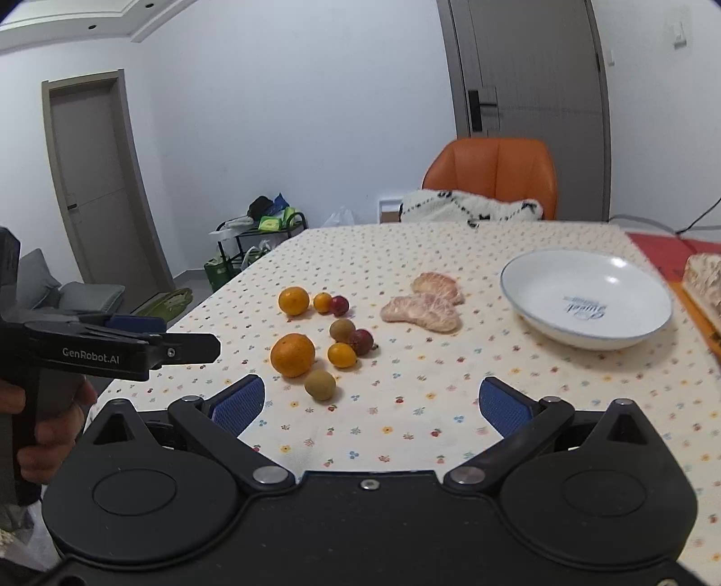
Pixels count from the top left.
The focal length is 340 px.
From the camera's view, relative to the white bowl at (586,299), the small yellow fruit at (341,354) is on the left.
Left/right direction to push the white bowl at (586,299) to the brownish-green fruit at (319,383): left.
